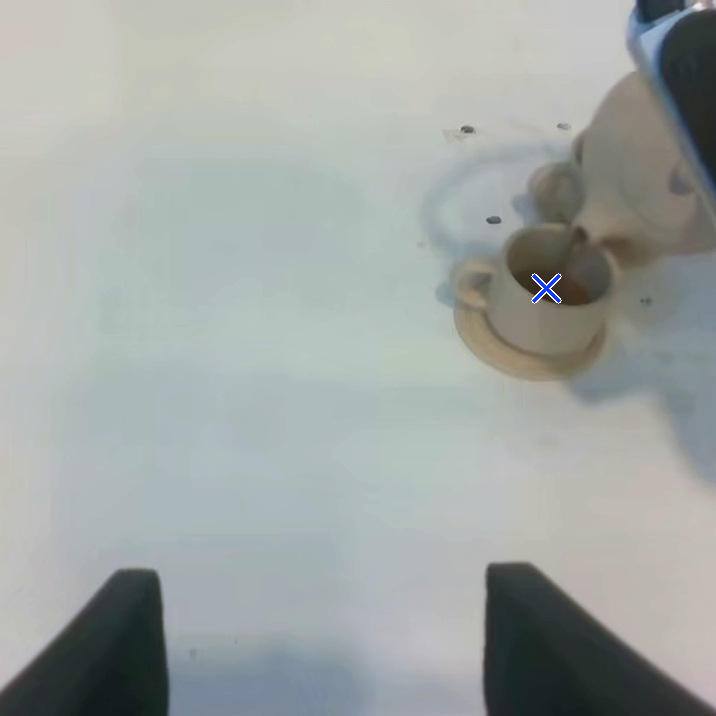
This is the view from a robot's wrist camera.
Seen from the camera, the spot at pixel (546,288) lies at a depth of 36.8cm.
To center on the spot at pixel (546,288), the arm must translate right.
